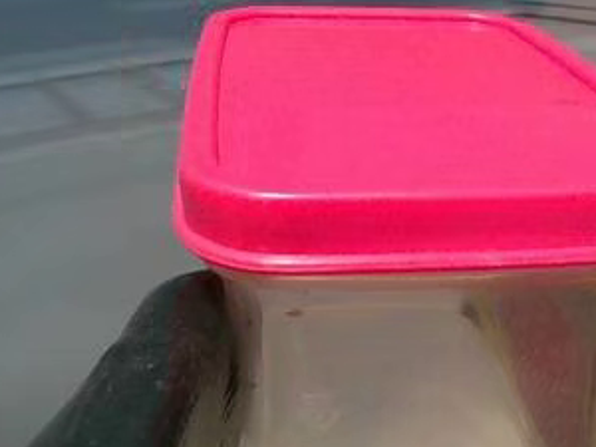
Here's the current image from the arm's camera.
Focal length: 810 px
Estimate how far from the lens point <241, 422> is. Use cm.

10.0 cm.

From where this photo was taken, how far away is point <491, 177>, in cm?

8.3 cm.

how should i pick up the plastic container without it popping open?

grip it gently by the sides of the body rather than by the lid, and keep it upright.

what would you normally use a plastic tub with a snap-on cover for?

it's normally used to store food or small items and keep them covered.

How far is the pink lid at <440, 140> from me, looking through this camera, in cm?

9.5 cm.

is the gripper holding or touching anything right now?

yes, the dark finger at the lower left looks to be up against the side of a clear plastic container with a pink lid.

